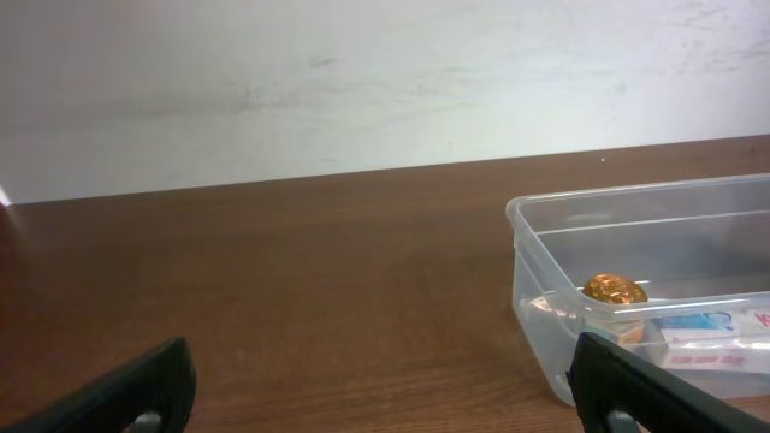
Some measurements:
The distance from the fingertips to the container located at x=675, y=235 is thirty-four centimetres.
